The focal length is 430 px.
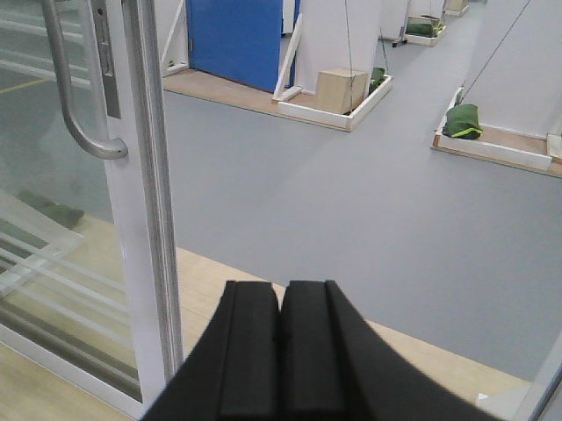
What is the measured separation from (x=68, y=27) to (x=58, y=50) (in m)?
0.051

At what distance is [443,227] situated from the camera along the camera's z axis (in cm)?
190.3

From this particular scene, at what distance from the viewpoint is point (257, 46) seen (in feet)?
10.718

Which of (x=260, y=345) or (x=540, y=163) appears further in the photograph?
(x=540, y=163)

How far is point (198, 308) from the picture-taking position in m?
1.393

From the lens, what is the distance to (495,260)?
172.1cm

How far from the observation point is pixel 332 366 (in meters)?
0.086

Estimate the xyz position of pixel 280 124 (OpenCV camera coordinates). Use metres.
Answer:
(0.011, -0.486, 2.839)

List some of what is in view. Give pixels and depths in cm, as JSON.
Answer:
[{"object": "door stile", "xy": [145, 220], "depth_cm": 71.9}, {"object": "cardboard box", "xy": [342, 90], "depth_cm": 277.0}, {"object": "handle", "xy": [71, 97], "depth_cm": 57.9}]

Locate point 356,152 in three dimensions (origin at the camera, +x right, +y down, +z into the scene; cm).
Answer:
(45.0, -26.8, 252.5)

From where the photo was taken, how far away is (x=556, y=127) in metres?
2.795

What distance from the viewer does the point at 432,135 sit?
9.173 feet

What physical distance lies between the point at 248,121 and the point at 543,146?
1866 millimetres

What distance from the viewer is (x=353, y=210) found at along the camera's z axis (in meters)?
1.979

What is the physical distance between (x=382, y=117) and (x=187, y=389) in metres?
3.089

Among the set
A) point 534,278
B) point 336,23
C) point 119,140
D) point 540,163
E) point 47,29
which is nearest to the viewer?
point 47,29

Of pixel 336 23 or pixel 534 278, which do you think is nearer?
pixel 534 278

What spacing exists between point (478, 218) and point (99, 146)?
1786 mm
